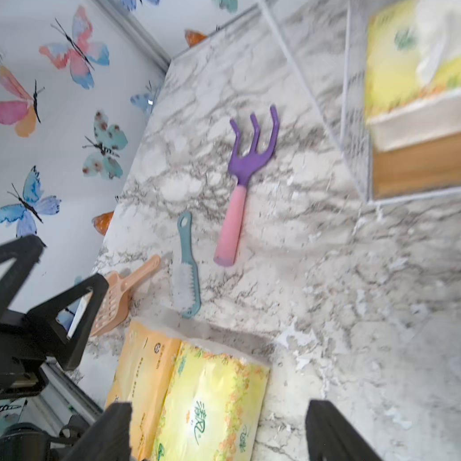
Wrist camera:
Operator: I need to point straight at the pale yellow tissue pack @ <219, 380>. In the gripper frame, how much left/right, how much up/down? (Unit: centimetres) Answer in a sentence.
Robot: To line the gripper up with the pale yellow tissue pack @ <219, 380> in its own frame, it should move 0.6 centimetres right and 13.0 centimetres down.
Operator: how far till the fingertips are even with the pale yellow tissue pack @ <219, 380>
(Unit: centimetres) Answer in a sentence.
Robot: Along where the gripper points, the separation between its tips and the pale yellow tissue pack @ <219, 380> is 13.1 centimetres.
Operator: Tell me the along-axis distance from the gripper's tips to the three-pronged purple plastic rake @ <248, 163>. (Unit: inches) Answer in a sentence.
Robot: The remaining forward travel before the fingers are even with the three-pronged purple plastic rake @ <248, 163> is 13.9 inches.
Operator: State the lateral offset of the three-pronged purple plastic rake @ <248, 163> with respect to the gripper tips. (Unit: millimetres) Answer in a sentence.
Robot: The left-right offset of the three-pronged purple plastic rake @ <248, 163> with respect to the end effector is 49 millimetres right.
